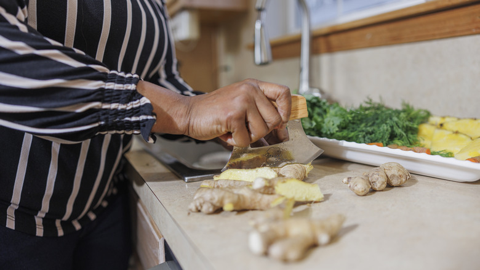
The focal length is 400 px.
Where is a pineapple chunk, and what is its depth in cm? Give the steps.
Pixel: (448, 140)
Endpoints: (431, 140), (471, 141)
Span in the image = √((471 − 431)² + (141 − 140)²) = 40 px
True span ≈ 5.9 cm
Distance = focal length × true span ÷ span in the image = 400 × 5.9 ÷ 40 = 59.0 cm
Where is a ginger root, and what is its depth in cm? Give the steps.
Pixel: (255, 188)
Endpoints: (193, 198), (317, 185)
Span in the image = √((317 − 193)² + (198 − 185)²) = 125 px
True span ≈ 13.6 cm
Distance = focal length × true span ÷ span in the image = 400 × 13.6 ÷ 125 = 43.5 cm
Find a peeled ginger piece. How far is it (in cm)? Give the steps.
Pixel: (247, 174)
Endpoints: (213, 176), (276, 172)
Span in the image = √((276 − 213)² + (176 − 172)²) = 63 px
True span ≈ 7.8 cm
Distance = focal length × true span ÷ span in the image = 400 × 7.8 ÷ 63 = 49.5 cm
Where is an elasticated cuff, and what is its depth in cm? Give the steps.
Pixel: (126, 107)
Endpoints: (110, 72), (148, 142)
Span in the image = √((148 − 110)² + (142 − 72)²) = 80 px
True span ≈ 8.6 cm
Distance = focal length × true span ÷ span in the image = 400 × 8.6 ÷ 80 = 43.0 cm
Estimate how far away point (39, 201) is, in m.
0.554
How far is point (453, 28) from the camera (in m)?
0.707
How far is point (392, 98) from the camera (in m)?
0.851
